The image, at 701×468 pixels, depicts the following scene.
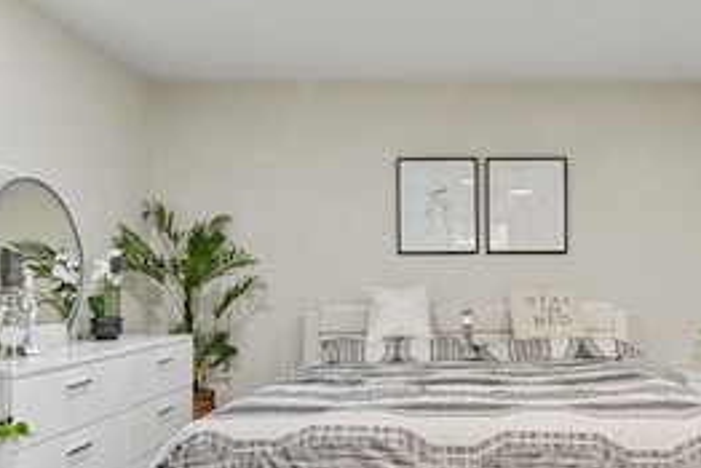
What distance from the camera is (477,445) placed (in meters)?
2.36

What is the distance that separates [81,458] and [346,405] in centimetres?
114

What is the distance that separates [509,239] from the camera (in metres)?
4.84

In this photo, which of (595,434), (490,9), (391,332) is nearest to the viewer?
(595,434)

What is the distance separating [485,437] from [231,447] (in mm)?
811

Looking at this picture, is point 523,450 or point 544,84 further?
point 544,84

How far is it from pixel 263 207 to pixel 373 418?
277 cm

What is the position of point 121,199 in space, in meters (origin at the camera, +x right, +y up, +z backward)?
(-1.29, 0.18, -4.75)

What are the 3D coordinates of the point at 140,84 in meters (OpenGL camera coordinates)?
(-1.26, 0.92, -5.10)

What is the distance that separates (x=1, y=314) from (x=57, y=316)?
0.50 m

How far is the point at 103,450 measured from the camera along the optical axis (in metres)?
3.30

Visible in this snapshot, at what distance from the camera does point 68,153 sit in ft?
13.7

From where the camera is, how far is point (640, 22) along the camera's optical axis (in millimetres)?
3698

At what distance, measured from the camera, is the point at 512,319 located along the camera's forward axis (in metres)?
4.53

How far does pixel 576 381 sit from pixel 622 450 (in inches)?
37.0

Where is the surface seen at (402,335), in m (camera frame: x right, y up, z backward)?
(0.34, -0.61, -4.42)

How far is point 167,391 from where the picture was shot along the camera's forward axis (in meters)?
3.96

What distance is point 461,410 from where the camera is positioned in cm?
259

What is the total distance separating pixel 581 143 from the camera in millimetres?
4830

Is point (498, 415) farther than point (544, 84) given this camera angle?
No

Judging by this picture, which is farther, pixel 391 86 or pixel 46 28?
pixel 391 86

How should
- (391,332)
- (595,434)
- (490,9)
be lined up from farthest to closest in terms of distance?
(391,332)
(490,9)
(595,434)

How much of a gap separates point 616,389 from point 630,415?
511mm
